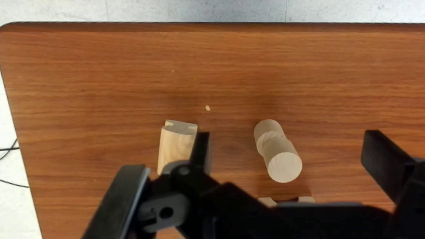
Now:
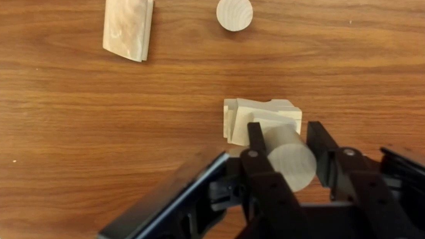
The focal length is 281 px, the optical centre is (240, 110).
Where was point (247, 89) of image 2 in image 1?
[277, 189]
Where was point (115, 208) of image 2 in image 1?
out of view
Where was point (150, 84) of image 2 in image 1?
hidden
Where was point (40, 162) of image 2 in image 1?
out of view
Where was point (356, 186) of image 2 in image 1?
on the gripper
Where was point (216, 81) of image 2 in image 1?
[251, 184]
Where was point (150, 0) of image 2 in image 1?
[196, 128]
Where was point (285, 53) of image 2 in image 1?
[311, 161]
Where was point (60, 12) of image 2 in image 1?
[116, 136]
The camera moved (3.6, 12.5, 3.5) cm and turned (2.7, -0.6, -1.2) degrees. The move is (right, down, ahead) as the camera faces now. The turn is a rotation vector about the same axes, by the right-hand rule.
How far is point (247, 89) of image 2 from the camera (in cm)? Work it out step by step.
Match in image 1: (277, 189)
Lens distortion: small
With the camera's turn undone = (277, 189) rotated by (-2.7, 0.6, 1.2) degrees = (279, 204)
Disparity in y = 204 - 89 = 115 px
Pixels from centre = 204 - 110 = 94 px
Depth = (focal length × move down - pixels from centre × move ahead) / disparity = (281 × 12.5 - 94 × 3.5) / 115 = (3512.5 - 329) / 115 = 3183.5 / 115 = 27.7 cm
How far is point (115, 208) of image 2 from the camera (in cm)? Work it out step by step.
Match in image 1: out of view, so can't triangulate
Depth ≈ 30.8 cm
